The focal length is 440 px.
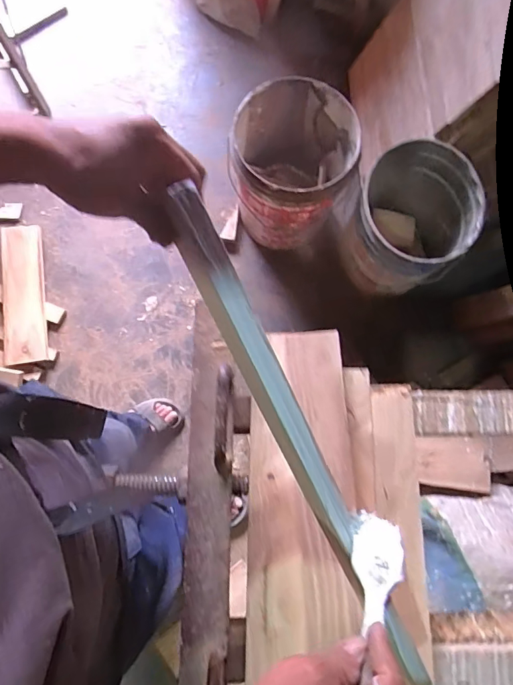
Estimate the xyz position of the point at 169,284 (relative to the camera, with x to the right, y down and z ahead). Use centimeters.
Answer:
(-26.8, -17.7, 135.4)

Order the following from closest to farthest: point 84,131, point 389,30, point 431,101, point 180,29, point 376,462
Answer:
1. point 84,131
2. point 376,462
3. point 431,101
4. point 389,30
5. point 180,29

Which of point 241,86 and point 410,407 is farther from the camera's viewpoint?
point 241,86

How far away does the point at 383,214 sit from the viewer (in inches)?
51.03

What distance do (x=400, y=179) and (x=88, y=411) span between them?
3.435 feet

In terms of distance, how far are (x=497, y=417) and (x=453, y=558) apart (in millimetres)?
538

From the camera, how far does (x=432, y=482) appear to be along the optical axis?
1.066 m

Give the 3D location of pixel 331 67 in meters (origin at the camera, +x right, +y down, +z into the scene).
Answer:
(0.270, -0.987, 1.586)

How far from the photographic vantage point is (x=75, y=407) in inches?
14.67

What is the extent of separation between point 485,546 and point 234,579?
0.639 meters

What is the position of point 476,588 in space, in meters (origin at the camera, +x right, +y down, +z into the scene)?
(0.473, 0.528, 0.951)

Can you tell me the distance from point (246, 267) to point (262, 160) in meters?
0.323

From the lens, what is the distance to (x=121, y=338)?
1307 millimetres

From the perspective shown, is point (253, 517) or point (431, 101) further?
point (431, 101)

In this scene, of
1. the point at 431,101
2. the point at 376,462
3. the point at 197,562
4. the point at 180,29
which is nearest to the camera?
the point at 197,562

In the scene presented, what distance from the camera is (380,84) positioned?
1.270 metres

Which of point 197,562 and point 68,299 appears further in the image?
point 68,299

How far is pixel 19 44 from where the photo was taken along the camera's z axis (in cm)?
152.4

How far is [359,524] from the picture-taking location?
417 millimetres

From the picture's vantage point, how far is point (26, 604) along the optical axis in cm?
21.9

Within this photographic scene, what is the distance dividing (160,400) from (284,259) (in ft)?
1.878

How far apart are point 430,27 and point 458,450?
3.367 feet

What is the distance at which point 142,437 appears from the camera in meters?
1.226
